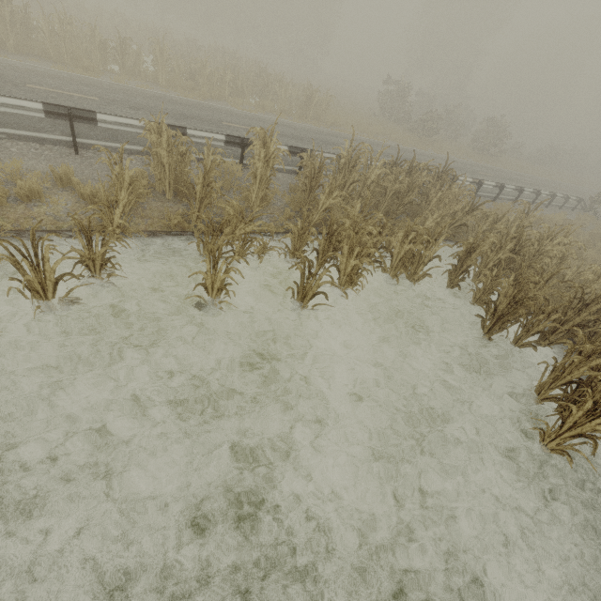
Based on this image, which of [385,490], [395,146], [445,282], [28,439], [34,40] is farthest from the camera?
[395,146]

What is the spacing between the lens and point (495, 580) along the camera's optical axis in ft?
11.6

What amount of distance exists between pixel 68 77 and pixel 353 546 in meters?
15.9

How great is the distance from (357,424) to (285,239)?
465 centimetres

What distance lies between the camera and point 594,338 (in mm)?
6039

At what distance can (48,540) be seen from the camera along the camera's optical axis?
114 inches

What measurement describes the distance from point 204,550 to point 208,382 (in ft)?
6.64

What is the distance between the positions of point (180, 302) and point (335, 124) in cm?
1915

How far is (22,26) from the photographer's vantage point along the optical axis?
472 inches

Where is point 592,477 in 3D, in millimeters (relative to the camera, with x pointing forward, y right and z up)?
(4777, 4636, -2814)

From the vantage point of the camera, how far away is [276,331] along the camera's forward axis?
19.0 feet

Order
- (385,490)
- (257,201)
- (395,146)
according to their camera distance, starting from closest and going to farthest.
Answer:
1. (385,490)
2. (257,201)
3. (395,146)

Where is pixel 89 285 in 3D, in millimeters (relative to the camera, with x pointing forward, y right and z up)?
(4883, -3426, 237)

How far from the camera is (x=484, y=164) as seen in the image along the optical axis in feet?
82.5

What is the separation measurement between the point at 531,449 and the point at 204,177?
7391 mm

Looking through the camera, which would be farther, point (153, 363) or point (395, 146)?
point (395, 146)

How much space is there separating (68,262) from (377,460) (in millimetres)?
6130

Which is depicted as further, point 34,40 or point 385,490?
point 34,40

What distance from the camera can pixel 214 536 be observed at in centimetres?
326
